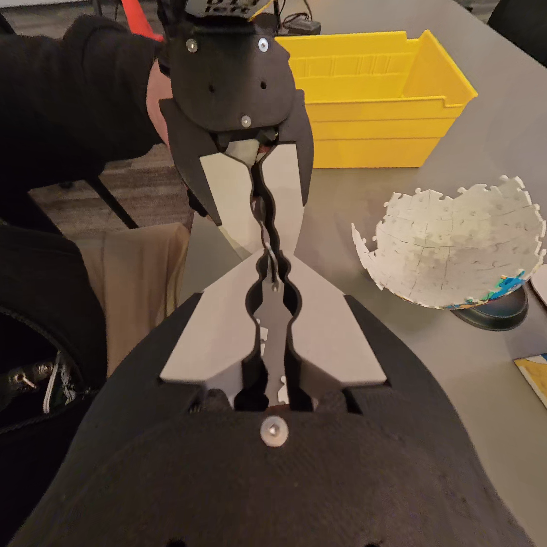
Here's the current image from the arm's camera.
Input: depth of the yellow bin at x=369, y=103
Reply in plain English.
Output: The yellow bin at x=369, y=103 appears at a camera distance of 27.8 centimetres.
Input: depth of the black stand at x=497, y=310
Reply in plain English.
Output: The black stand at x=497, y=310 appears at a camera distance of 23.3 centimetres.
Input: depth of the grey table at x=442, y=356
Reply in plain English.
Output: The grey table at x=442, y=356 appears at a camera distance of 22.7 centimetres.
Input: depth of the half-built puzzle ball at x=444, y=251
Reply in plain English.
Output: The half-built puzzle ball at x=444, y=251 appears at a camera distance of 26.4 centimetres.
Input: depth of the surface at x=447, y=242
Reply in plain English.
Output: The surface at x=447, y=242 appears at a camera distance of 26.1 centimetres.
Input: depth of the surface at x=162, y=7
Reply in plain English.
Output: The surface at x=162, y=7 appears at a camera distance of 129.5 centimetres.
